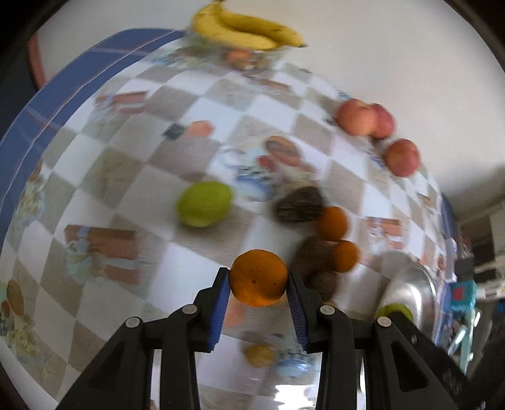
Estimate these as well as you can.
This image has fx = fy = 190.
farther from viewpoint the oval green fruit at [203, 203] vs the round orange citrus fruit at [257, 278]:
The oval green fruit
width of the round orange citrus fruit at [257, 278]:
34 mm
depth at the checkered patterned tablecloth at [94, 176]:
153 mm
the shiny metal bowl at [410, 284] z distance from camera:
238 mm
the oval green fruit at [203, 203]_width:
47 mm
